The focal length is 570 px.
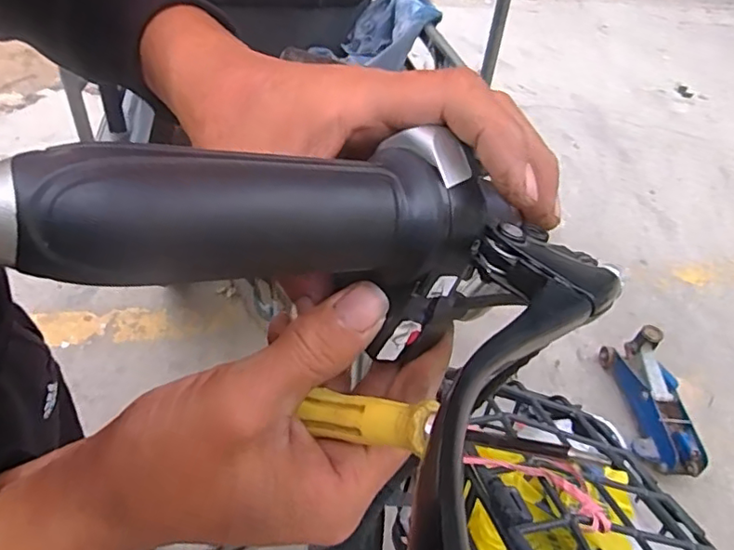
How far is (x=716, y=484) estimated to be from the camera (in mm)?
1341

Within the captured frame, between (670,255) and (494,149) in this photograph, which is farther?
(670,255)

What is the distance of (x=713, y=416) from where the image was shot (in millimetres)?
1493

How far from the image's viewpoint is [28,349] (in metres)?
0.55

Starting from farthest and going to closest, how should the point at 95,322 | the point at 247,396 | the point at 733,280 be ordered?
the point at 733,280, the point at 95,322, the point at 247,396

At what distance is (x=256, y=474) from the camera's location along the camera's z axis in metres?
0.18

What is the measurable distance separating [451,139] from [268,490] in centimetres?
13.0

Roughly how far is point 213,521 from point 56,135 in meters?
2.48

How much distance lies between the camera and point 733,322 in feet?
5.65

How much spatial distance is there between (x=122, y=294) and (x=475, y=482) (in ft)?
4.70

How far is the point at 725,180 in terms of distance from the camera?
2.35 metres

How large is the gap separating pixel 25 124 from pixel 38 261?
8.890 feet

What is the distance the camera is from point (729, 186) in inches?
90.66

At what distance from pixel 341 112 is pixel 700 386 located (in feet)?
5.57

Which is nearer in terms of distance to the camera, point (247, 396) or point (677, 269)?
point (247, 396)

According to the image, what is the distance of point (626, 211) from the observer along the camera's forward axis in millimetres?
2128

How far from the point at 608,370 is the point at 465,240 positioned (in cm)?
152.7

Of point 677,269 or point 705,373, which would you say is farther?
point 677,269

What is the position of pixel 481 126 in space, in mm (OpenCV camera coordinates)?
(37, -48, 181)

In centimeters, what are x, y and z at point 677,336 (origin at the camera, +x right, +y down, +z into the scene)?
(93.2, 18.5, 169.8)

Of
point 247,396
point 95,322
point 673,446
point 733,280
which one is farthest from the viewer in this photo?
point 733,280

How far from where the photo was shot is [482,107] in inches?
7.13

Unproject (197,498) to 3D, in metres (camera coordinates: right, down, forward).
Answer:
(-0.053, 0.070, 0.178)
